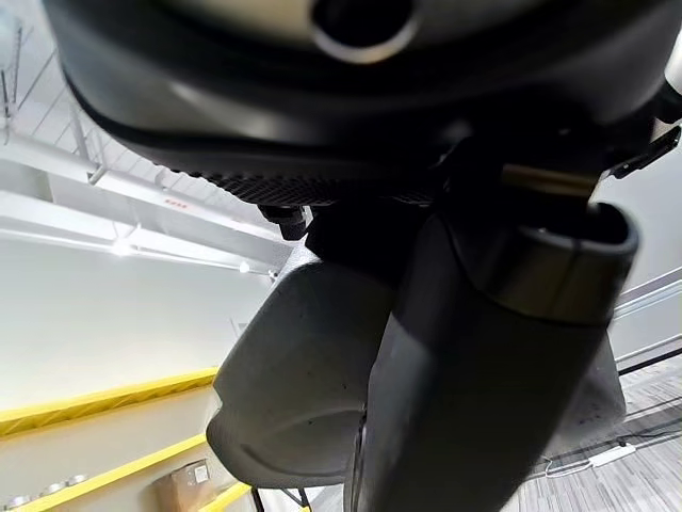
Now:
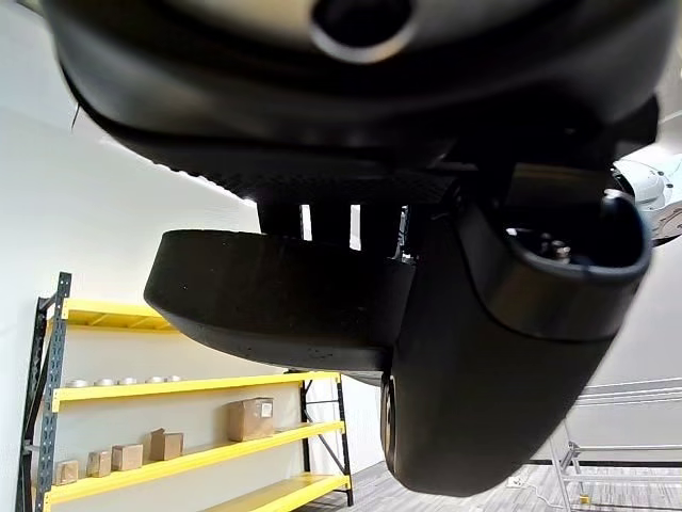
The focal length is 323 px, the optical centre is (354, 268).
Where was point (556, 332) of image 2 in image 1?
on the gripper
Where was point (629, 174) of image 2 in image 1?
hidden
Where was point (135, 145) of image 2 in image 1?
on the gripper
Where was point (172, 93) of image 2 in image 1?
on the gripper
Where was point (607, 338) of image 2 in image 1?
on the gripper
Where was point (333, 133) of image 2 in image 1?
on the gripper
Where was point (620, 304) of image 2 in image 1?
on the gripper
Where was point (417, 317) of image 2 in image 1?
on the gripper
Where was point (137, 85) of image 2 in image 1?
on the gripper
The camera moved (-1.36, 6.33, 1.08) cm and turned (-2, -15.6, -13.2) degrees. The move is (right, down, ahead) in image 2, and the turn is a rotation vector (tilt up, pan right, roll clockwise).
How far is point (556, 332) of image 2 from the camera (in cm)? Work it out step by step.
Match in image 1: it moves with the camera, so can't triangulate
Estimated depth ≈ 6.3 cm
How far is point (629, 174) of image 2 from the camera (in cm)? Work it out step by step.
Match in image 1: hidden, so can't triangulate
Estimated depth ≈ 26.3 cm
